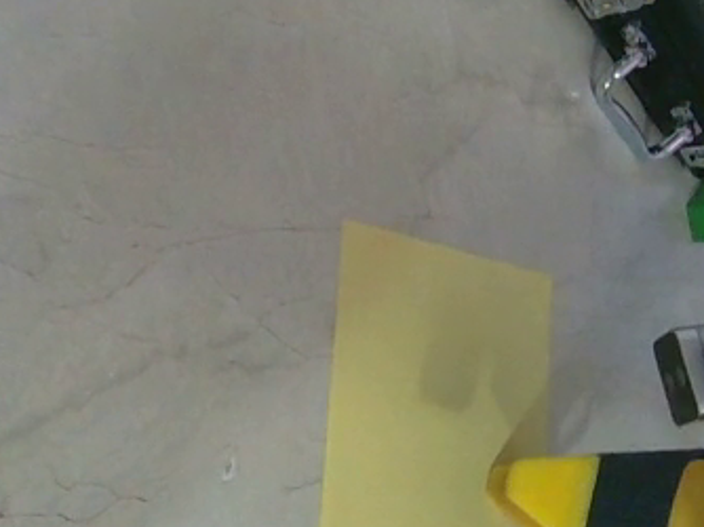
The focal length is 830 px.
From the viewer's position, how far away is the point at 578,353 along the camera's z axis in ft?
1.74

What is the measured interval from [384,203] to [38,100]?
0.576 ft

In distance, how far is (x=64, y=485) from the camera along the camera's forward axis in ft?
0.80

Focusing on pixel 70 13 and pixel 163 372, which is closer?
pixel 70 13

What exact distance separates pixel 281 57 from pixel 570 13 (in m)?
0.28

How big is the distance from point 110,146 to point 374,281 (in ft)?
0.48

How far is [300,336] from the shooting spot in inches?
12.92

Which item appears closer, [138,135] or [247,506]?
[138,135]

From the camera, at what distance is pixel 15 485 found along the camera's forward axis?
23.2 centimetres

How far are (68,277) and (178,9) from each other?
102 mm

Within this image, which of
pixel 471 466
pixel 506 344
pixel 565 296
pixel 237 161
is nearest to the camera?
pixel 237 161

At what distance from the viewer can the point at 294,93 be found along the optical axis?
32.5cm

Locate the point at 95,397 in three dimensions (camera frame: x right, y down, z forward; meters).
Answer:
(-0.079, 0.042, 0.253)

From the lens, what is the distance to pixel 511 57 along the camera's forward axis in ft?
1.53

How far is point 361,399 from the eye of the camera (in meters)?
0.36

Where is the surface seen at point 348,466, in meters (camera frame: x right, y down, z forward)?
(-0.002, 0.084, 0.352)

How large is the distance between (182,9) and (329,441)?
17.9 centimetres

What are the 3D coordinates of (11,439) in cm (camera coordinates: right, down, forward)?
(-9.7, 5.1, 23.0)

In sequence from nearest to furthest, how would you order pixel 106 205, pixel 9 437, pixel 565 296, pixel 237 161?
1. pixel 9 437
2. pixel 106 205
3. pixel 237 161
4. pixel 565 296

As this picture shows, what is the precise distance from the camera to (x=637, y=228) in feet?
2.01

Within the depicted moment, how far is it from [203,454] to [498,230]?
225mm

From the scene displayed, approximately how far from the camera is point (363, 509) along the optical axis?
14.17 inches

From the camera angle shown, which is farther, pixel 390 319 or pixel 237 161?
pixel 390 319
